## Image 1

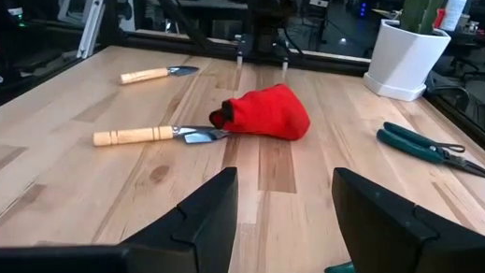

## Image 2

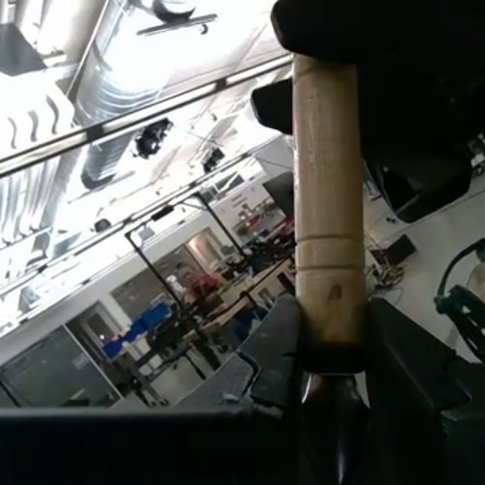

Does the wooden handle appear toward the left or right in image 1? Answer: left
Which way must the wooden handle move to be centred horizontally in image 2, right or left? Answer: left
